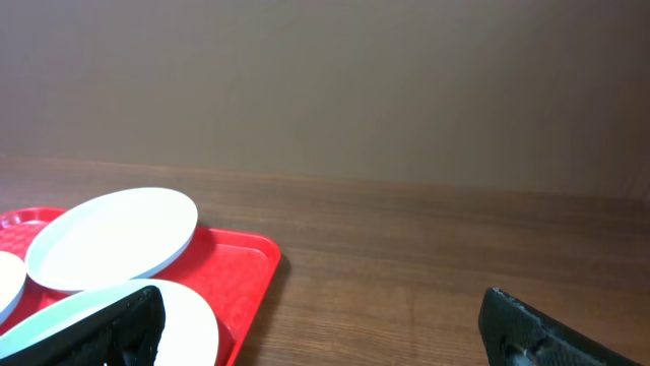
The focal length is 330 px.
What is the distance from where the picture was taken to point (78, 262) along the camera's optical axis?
376 mm

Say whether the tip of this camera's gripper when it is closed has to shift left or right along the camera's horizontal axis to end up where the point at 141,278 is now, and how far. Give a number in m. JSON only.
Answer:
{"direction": "left", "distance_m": 0.185}

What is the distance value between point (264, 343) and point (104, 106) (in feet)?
1.89

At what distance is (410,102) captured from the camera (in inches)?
21.67

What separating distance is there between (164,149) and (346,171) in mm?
364

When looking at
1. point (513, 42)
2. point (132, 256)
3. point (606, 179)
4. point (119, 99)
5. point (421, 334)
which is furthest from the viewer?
point (119, 99)

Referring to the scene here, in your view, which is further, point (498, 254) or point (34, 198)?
point (34, 198)

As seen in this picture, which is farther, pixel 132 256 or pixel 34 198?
pixel 34 198

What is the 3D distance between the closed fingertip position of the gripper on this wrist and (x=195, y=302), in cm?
25.5

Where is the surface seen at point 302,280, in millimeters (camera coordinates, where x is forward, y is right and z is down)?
(372, -22, 111)

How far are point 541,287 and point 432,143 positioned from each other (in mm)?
281

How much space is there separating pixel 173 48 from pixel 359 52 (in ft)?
1.05

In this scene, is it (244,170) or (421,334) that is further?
(244,170)

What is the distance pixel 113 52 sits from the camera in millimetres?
583

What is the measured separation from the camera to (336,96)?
56.3cm

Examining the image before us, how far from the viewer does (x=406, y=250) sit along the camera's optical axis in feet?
1.41

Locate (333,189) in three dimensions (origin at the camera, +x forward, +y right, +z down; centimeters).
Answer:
(58.5, 2.1, 1.4)

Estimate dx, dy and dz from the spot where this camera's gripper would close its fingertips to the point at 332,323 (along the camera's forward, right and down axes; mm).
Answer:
(223, 10, 103)

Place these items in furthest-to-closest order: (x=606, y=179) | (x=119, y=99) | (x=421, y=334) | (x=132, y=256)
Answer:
(x=119, y=99) → (x=606, y=179) → (x=132, y=256) → (x=421, y=334)

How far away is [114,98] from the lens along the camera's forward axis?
0.62 meters

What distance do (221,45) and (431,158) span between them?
41.0 centimetres

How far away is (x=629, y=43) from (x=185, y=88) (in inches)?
27.67

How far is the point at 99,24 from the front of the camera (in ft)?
1.86

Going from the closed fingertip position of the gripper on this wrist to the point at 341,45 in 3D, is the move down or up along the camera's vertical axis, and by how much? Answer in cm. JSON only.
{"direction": "up", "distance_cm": 25.4}

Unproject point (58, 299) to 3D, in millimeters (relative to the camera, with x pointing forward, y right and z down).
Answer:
(332, -268, 120)

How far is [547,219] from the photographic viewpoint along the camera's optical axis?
512mm

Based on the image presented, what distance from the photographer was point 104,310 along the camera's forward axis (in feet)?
0.24
